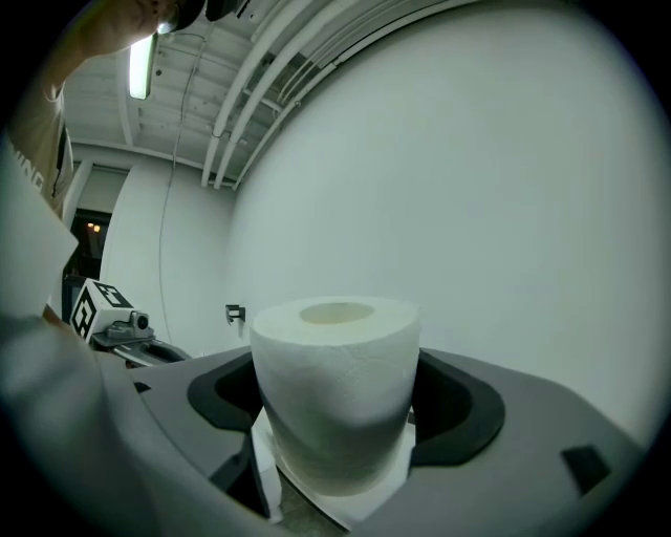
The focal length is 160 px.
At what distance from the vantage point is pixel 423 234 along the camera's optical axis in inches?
10.96

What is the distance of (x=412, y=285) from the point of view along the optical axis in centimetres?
28.2

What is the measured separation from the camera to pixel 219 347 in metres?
1.443

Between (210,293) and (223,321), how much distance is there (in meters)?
0.366

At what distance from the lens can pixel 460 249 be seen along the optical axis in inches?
9.06

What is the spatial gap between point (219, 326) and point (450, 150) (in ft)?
7.224

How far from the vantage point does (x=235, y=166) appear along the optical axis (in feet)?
5.294

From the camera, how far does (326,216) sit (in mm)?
473

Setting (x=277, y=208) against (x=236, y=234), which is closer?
(x=277, y=208)

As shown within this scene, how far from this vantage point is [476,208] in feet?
0.701

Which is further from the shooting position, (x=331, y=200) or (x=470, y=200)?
(x=331, y=200)

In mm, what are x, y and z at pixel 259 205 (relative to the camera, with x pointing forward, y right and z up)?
(973, -525, 429)

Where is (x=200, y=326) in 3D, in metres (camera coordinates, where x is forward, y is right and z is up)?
(1.353, -1.478, -0.636)

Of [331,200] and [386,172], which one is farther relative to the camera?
[331,200]

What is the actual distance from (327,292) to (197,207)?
6.969 ft

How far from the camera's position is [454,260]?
9.30 inches

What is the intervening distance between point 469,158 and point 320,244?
42.6 cm

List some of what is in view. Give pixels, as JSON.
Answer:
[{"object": "roll", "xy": [337, 388]}]
